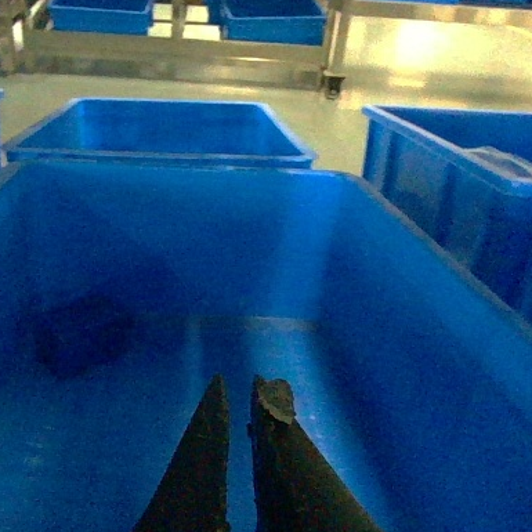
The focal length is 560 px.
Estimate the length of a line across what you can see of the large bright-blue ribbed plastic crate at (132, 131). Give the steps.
Physical span: about 31.6 cm
Edge pixels: (28, 128), (295, 136)
Span in the image = sqrt((295 - 28)^2 + (136 - 128)^2) = 267 px
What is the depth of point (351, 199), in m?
0.490
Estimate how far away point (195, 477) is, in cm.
7.2
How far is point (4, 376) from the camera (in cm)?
45.2
